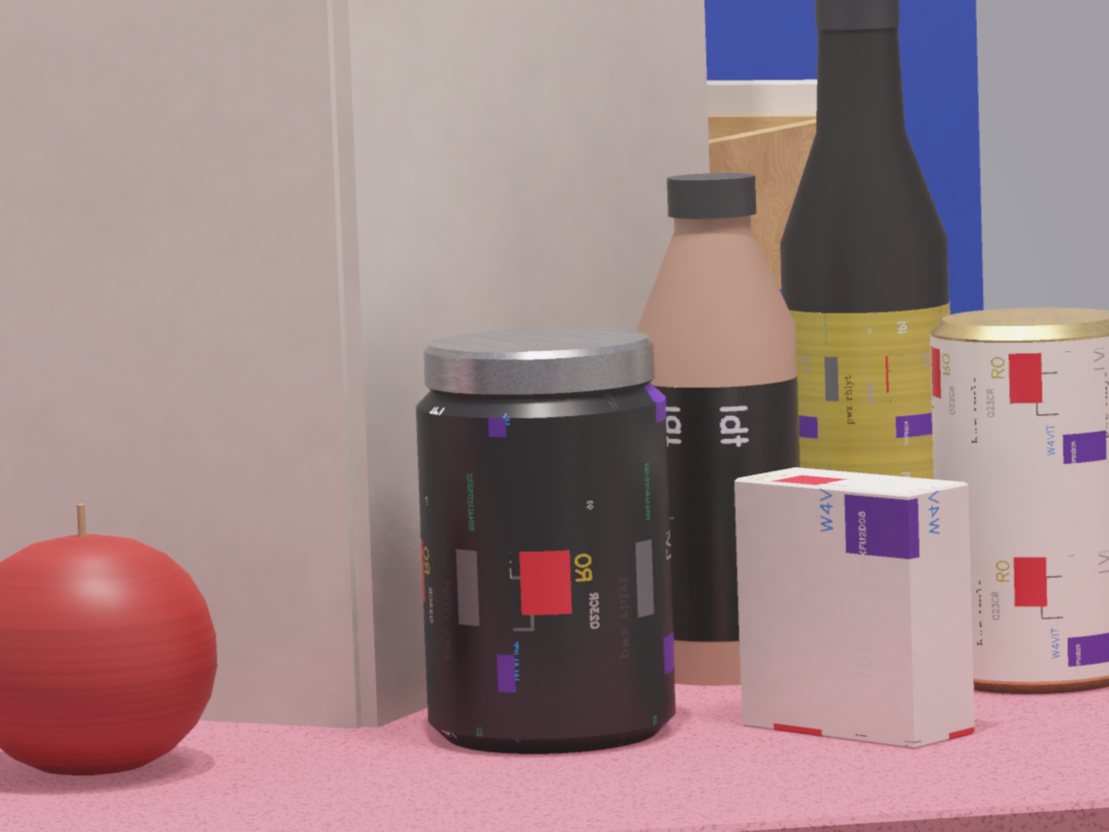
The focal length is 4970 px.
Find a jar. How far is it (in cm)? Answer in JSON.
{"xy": [545, 541], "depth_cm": 155.0}
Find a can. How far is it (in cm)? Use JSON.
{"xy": [1029, 489], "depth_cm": 162.5}
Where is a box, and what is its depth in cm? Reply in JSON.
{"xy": [855, 606], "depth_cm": 156.0}
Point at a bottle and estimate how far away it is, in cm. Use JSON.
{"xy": [717, 403], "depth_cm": 166.2}
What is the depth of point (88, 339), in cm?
164.4
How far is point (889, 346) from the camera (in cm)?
174.9
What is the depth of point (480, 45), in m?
1.678
